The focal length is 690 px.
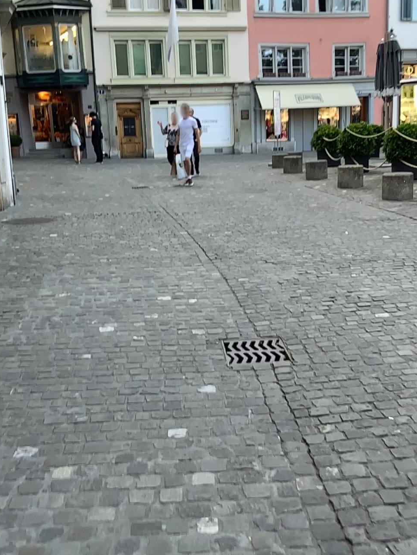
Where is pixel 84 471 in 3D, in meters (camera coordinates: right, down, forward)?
(-0.48, 0.76, 2.70)

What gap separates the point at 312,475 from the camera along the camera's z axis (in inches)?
102

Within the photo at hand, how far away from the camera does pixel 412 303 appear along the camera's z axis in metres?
4.82

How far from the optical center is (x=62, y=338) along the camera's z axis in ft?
14.4

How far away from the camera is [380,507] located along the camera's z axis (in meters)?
2.35

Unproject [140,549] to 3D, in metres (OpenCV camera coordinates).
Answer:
(-0.21, 0.85, 2.18)

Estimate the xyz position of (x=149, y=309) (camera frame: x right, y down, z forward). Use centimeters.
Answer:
(-42, 23, 499)

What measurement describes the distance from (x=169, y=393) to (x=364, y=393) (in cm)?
96

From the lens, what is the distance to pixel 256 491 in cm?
250

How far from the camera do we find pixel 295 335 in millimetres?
4308

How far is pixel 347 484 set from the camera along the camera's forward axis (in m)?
2.51

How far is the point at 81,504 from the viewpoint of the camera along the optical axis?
246 centimetres

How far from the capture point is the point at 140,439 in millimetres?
2967
